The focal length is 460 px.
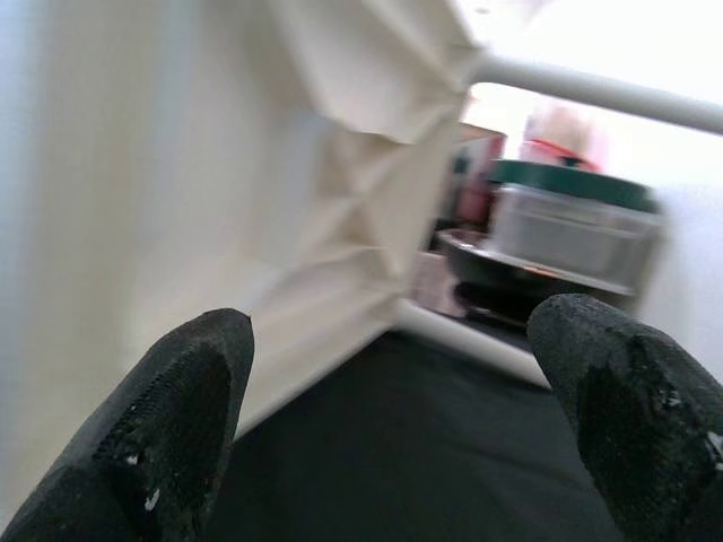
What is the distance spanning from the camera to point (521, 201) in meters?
0.85

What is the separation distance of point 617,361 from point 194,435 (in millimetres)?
68

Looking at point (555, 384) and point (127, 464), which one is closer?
point (127, 464)

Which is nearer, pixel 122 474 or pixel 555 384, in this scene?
pixel 122 474

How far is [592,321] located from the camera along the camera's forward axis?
0.267 ft

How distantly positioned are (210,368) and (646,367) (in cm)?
6.9

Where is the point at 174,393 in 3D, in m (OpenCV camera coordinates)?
(-0.028, 0.019, 0.068)

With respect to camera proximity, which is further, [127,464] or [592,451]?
[592,451]

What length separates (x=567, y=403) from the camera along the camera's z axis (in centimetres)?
9.1

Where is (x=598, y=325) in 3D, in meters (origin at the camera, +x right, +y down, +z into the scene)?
(0.041, 0.010, 0.079)

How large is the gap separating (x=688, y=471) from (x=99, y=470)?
7.6cm

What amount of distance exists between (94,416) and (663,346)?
83 millimetres

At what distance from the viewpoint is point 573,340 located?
84 millimetres

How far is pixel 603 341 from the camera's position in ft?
0.24

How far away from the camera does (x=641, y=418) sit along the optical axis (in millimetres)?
66

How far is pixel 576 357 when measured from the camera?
0.08m

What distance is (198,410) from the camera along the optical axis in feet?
0.25

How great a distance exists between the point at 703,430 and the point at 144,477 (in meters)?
0.07

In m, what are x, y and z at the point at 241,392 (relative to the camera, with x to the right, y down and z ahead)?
(-0.025, 0.026, 0.096)

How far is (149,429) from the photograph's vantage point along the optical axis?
0.06 meters
